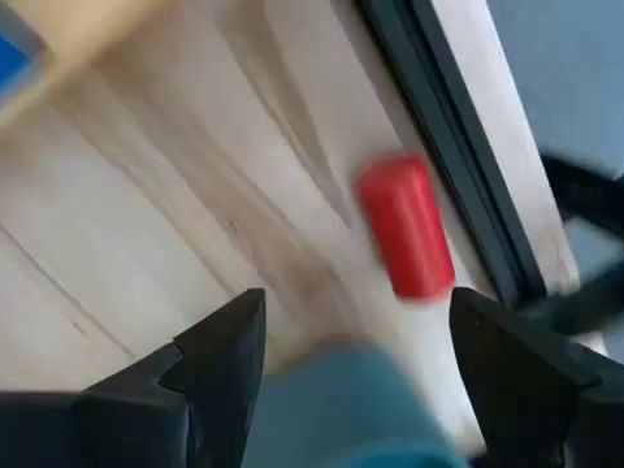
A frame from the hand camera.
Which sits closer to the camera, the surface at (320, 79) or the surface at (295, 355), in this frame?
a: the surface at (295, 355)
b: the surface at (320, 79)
b: the surface at (320, 79)
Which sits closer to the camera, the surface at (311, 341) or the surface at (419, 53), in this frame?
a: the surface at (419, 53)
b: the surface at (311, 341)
a: the surface at (419, 53)
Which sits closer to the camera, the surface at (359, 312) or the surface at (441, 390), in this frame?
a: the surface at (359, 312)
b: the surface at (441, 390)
a: the surface at (359, 312)
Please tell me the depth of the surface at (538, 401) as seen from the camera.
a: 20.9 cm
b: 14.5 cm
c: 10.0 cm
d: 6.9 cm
d: 6.9 cm
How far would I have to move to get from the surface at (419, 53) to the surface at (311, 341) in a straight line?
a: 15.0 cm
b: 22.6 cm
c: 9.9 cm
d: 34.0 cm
a: 15.0 cm
